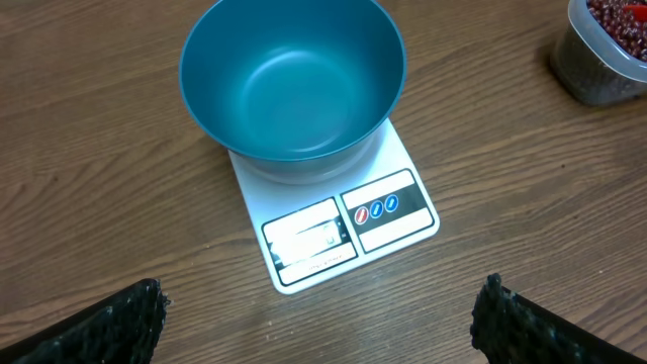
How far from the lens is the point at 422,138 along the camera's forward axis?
0.33 m

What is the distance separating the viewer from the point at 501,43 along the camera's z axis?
1.218ft

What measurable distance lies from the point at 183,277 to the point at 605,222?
0.38m

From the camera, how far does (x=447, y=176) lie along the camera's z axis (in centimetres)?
31.6

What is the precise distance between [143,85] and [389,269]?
32.5cm

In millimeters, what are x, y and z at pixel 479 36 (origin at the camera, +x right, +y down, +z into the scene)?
(179, -168, 376)

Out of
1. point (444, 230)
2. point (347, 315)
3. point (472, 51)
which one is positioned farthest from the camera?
point (472, 51)

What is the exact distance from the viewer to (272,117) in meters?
0.30

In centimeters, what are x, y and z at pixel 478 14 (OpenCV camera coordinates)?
(18.3, -20.0, 38.7)

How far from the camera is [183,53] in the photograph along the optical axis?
241 millimetres

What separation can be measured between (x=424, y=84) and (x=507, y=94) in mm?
89

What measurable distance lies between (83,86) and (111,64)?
0.129ft

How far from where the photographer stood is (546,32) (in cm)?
37.6

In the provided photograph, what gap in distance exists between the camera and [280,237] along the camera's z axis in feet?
0.91

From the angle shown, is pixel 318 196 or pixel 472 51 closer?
pixel 318 196

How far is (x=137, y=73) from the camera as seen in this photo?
0.37m

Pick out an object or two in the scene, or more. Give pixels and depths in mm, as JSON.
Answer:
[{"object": "scale", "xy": [344, 228], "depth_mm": 281}]

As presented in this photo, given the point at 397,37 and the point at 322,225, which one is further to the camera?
the point at 322,225
